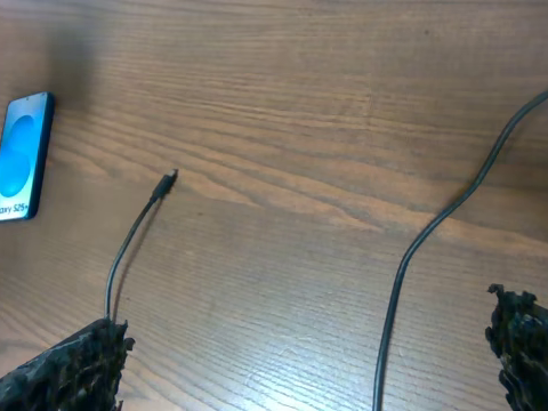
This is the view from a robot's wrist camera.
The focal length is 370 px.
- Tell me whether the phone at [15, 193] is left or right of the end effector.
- left
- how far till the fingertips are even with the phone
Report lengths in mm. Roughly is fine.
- 306mm
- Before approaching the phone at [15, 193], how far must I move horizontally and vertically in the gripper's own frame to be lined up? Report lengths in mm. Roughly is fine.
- 314mm to the left, 90mm down
